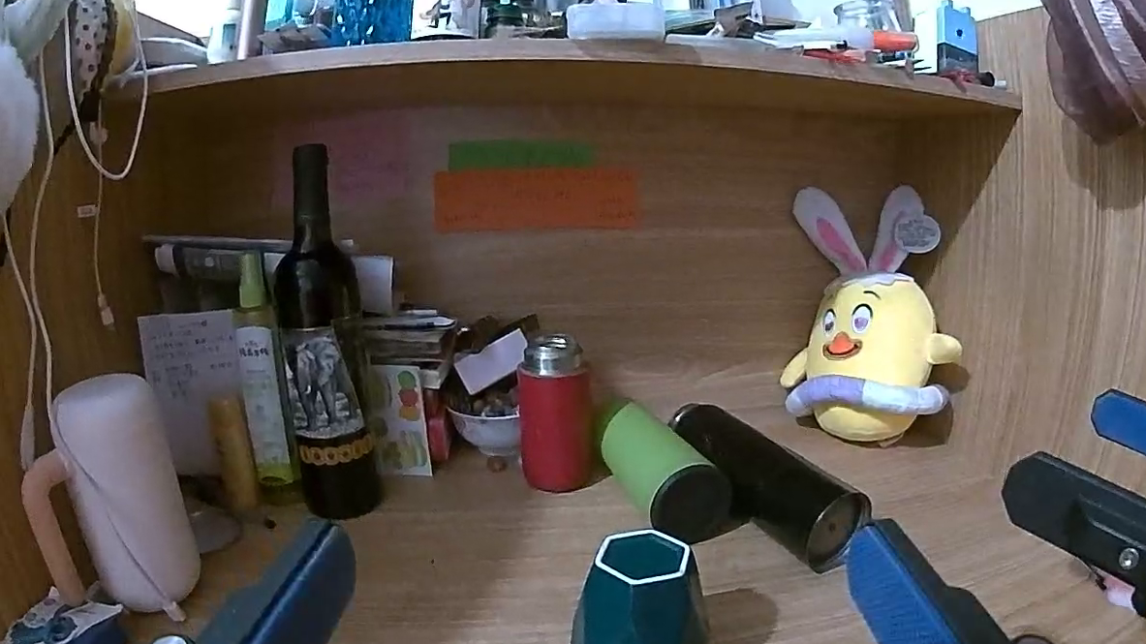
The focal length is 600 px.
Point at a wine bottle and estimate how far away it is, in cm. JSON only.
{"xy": [327, 370], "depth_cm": 41.1}
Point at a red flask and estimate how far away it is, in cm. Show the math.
Position in the image: (555, 425)
Opposite edges: (550, 334), (561, 492)
Apparent size = sqrt((561 - 550)^2 + (492 - 334)^2) = 158 px
Real size ≈ 13.6 cm
Distance from the camera = focal length * real size / apparent size = 600 * 13.6 / 158 = 51.6 cm
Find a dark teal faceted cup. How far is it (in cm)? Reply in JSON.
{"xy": [639, 643], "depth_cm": 24.7}
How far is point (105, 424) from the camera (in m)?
0.26
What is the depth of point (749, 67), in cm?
37.6
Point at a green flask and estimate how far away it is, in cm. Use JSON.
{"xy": [664, 472], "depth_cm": 41.9}
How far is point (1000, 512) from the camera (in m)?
0.43
